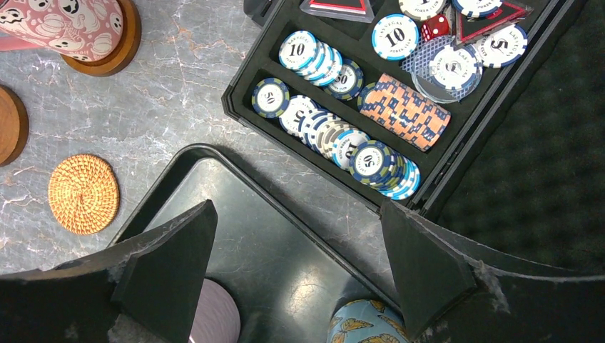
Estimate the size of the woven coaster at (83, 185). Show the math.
True size ~ 9.8 cm
Edge pixels: (83, 154), (83, 234)
Apparent size = 234 - 154 = 80 px
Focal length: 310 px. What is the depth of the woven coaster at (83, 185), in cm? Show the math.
Depth = focal length * true size / apparent size = 310 * 9.8 / 80 = 38.0 cm
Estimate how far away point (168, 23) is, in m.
0.36
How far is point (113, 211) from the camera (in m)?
0.37
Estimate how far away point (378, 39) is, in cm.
27.2
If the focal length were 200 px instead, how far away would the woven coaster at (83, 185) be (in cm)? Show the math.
Depth = focal length * true size / apparent size = 200 * 9.8 / 80 = 24.5 cm
